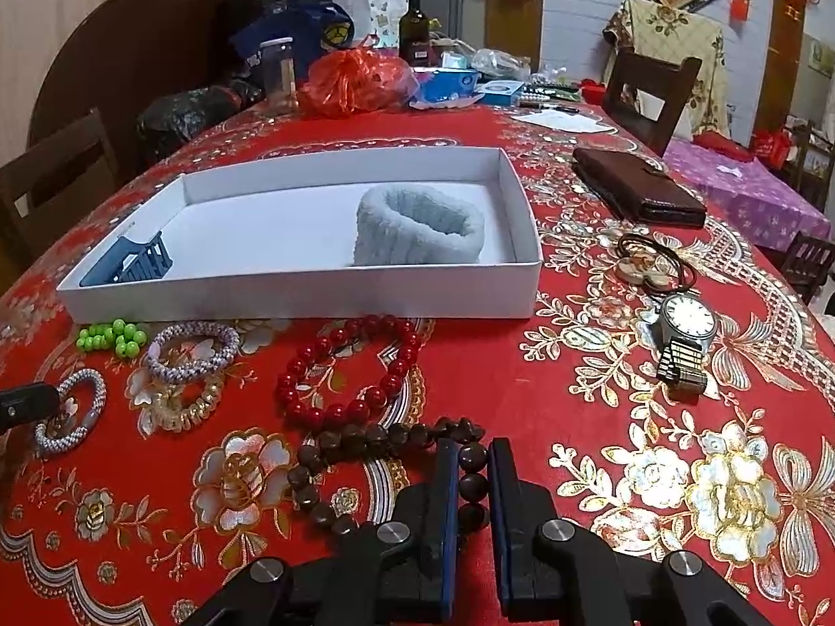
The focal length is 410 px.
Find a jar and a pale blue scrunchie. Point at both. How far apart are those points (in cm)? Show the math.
Jar: pixel (279, 74), depth ≈ 67.1 cm
Pale blue scrunchie: pixel (419, 228), depth ≈ 18.9 cm
Offset in the image plane ≈ 64.5 cm
Depth offset = 67.1 − 18.9 = 48.2 cm
Distance = √(offset in the image plane² + depth offset²) = √(64.5² + 48.2²) = 80.5 cm
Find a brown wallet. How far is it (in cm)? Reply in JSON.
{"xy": [638, 183], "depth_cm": 33.9}
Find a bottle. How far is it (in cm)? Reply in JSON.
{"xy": [413, 23], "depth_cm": 76.0}
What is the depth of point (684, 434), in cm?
16.0
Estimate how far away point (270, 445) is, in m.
0.15
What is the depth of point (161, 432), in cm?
15.2
